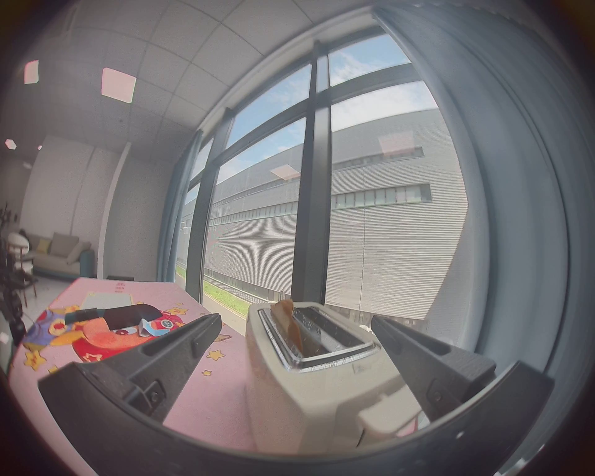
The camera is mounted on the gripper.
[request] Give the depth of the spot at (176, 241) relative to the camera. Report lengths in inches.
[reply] The spot at (176, 241) sits about 72.9in away.
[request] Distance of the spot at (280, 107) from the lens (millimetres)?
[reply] I'd estimate 1116mm.
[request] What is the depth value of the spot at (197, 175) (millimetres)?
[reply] Roughly 1940mm.
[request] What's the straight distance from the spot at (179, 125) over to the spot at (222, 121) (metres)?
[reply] Straight line: 0.955m.
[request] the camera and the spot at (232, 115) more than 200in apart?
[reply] nope
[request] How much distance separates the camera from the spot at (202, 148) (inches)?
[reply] The depth is 82.7in.
